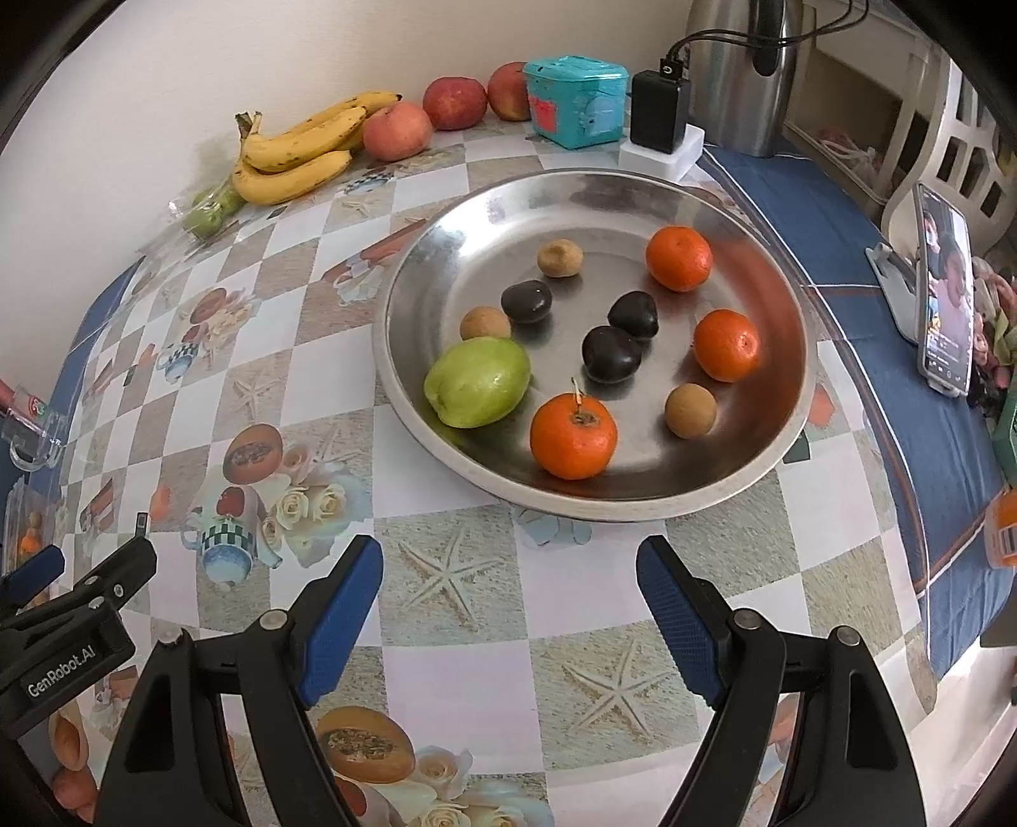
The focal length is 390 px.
How much jaw opening does the green guava located at column 478, row 380 require? Tell me briefly.
Answer:
Somewhere near 5 centimeters.
Report the depth value at the tabletop located at column 457, row 662. Tell me briefly.
Answer:
Maybe 15 centimeters.
How far does the camera sit from the steel plate located at column 438, row 241? Tell me briefly.
Answer:
Roughly 21 centimeters.
